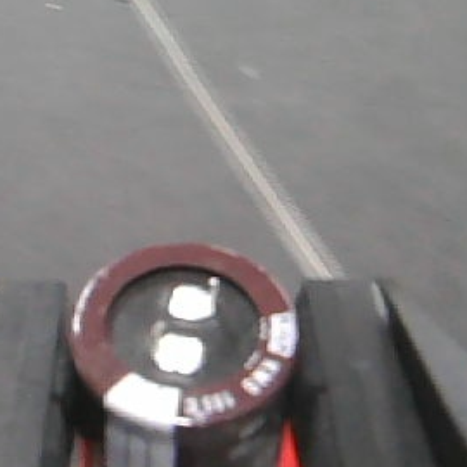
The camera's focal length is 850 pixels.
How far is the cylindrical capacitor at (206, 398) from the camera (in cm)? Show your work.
Actual span ≈ 2.3 cm
Edges: (92, 398), (282, 398)
Apparent span = 282 − 92 = 190 px
Depth = focal length × actual span / apparent span = 850 × 2.3 / 190 = 10.3 cm
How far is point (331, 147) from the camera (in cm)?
77.0
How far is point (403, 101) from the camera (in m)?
0.846
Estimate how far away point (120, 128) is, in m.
0.776
